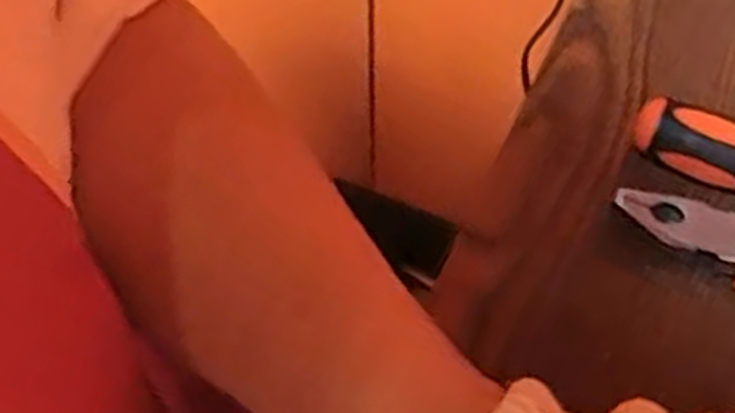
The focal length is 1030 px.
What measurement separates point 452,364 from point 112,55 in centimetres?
14.9

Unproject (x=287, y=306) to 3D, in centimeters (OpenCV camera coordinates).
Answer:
(-2.4, 3.1, 31.8)

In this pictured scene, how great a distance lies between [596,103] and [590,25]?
0.128 ft

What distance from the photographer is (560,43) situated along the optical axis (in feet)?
1.46

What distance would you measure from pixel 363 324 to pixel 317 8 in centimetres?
66.8

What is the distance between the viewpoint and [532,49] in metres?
0.55

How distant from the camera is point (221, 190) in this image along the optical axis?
330mm

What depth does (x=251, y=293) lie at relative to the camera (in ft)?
1.06

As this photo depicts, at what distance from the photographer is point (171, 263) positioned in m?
0.33

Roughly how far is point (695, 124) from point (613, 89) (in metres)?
0.05

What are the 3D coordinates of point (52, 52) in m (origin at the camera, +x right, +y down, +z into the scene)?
(-0.093, -0.046, 0.322)

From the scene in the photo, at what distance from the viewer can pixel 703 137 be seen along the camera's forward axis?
0.39 meters

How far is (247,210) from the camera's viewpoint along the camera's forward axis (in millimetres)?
329

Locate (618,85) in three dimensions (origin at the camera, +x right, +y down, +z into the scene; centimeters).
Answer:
(10.6, -5.1, 42.9)

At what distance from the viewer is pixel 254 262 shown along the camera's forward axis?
32.4 centimetres

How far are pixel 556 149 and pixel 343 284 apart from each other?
148 millimetres

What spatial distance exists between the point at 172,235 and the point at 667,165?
7.55 inches

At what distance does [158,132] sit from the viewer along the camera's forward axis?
33.6 cm
